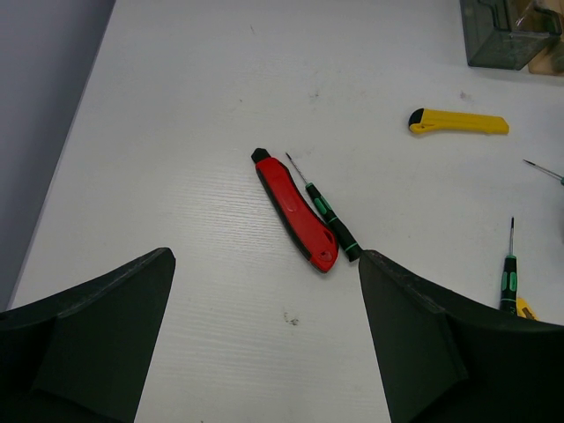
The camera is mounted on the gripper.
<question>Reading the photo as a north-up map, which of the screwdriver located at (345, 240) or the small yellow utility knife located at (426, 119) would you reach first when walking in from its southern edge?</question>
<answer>The screwdriver</answer>
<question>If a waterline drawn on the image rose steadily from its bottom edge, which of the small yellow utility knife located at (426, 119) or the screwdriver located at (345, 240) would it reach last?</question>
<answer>The small yellow utility knife</answer>
